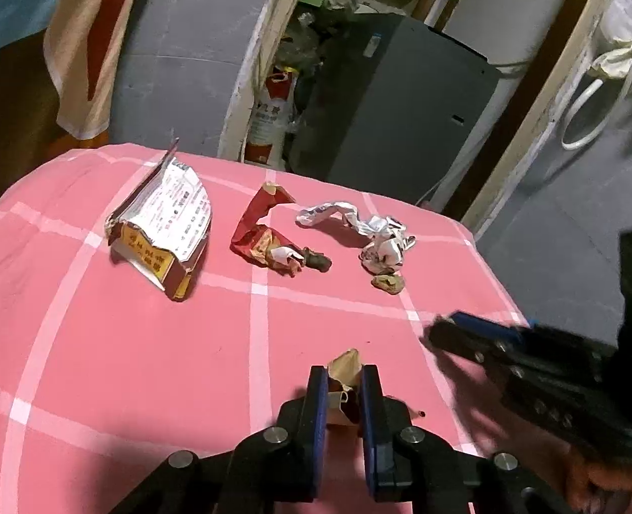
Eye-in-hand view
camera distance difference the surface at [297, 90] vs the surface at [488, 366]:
49 inches
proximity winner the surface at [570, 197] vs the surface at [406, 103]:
the surface at [570, 197]
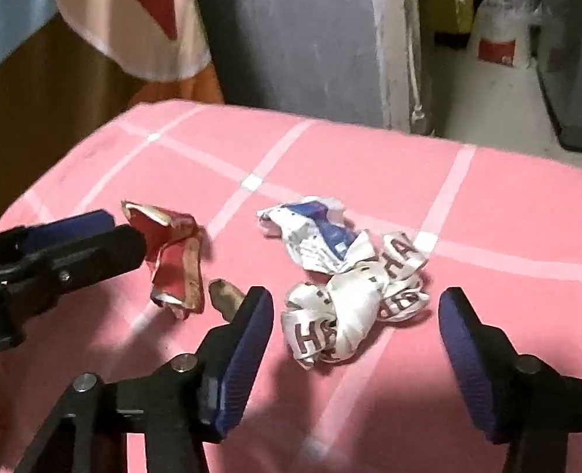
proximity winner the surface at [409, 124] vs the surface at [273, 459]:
the surface at [273, 459]
